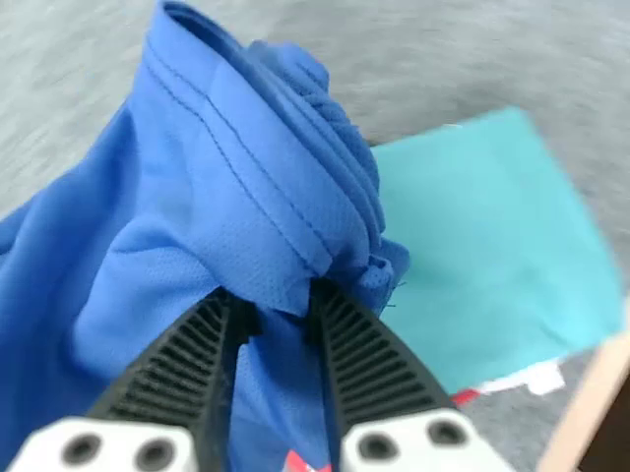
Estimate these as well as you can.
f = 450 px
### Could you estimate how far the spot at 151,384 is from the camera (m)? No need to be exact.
0.09 m, roughly.

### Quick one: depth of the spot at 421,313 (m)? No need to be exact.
Roughly 0.27 m from the viewpoint.

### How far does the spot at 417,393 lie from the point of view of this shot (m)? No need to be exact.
Close to 0.09 m.

